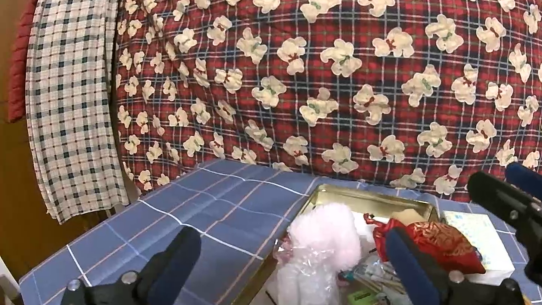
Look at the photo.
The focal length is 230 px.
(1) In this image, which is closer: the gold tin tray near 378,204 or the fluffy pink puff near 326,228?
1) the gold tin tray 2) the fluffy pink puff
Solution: 2
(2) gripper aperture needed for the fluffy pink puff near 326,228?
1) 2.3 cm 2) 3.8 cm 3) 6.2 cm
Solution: 3
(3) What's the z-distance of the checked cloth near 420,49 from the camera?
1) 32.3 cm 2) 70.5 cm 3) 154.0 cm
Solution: 1
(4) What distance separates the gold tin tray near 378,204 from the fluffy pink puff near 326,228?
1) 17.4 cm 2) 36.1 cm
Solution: 1
